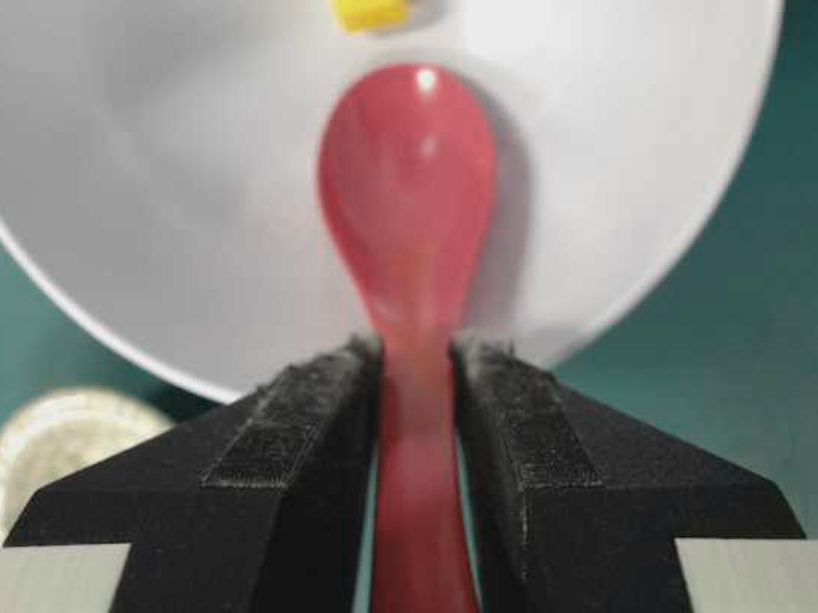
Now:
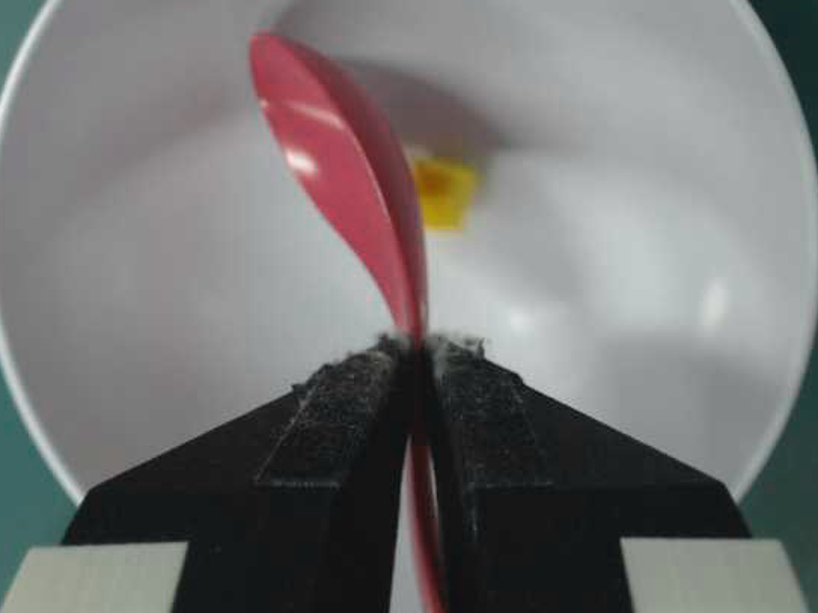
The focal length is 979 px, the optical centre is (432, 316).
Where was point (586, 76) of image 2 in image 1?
out of view
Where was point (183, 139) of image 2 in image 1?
out of view
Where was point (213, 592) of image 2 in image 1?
on the gripper
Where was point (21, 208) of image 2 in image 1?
out of view
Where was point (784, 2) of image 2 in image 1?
out of view
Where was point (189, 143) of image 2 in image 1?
out of view
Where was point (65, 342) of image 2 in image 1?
[3, 115]
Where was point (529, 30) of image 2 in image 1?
out of view
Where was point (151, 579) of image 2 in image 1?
on the gripper
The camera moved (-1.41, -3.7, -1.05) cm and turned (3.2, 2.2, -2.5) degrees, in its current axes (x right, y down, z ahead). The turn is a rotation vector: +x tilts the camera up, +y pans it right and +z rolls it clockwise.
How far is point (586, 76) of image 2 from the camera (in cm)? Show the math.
Match in image 1: out of view, so can't triangulate
Estimated depth ≈ 20.9 cm
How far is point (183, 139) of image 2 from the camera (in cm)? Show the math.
Match in image 1: out of view, so can't triangulate
Estimated depth ≈ 21.1 cm
